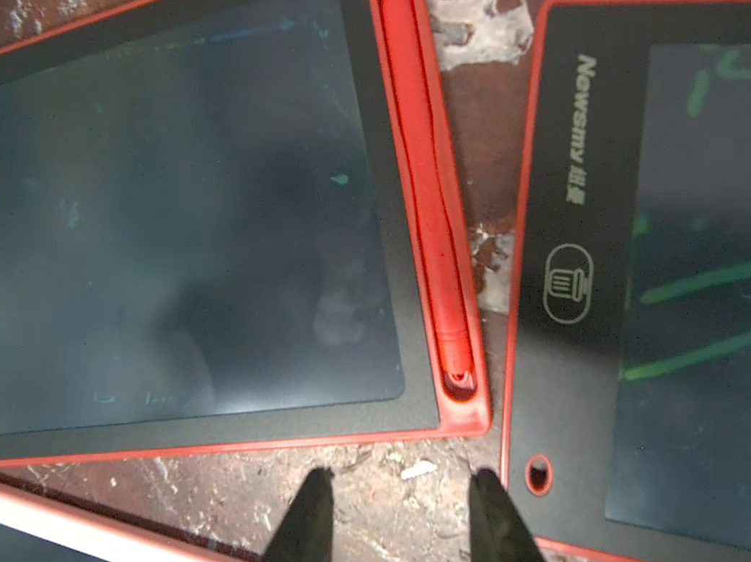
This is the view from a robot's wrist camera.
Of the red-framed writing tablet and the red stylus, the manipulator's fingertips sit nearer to the red stylus.
